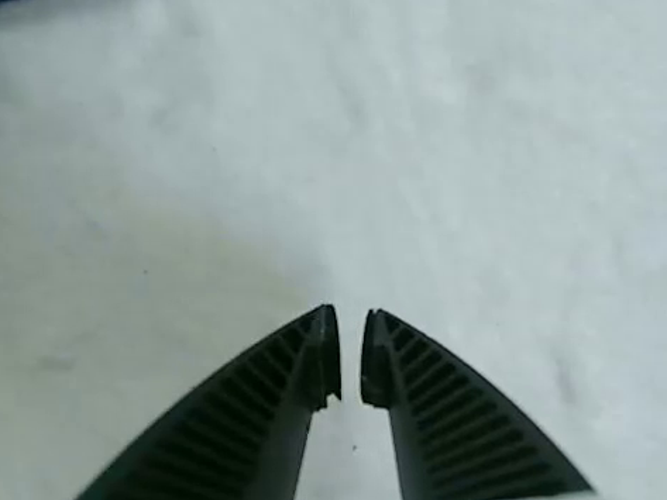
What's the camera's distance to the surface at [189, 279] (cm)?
14.6 cm
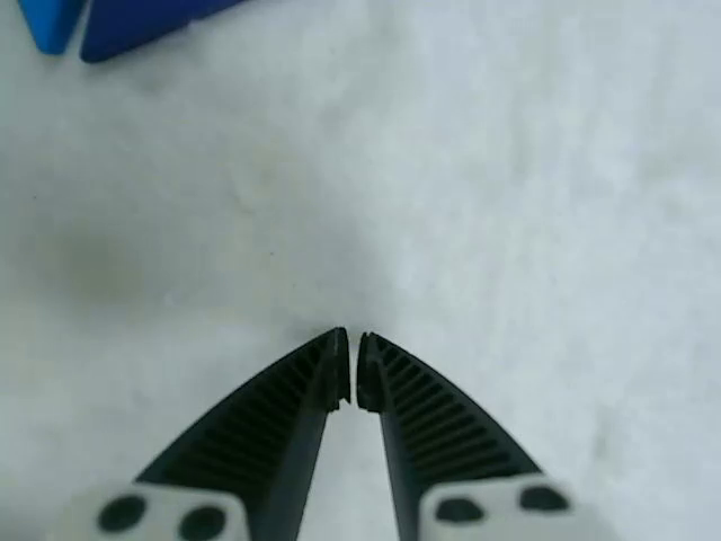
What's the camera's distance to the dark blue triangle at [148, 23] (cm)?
9.8 cm
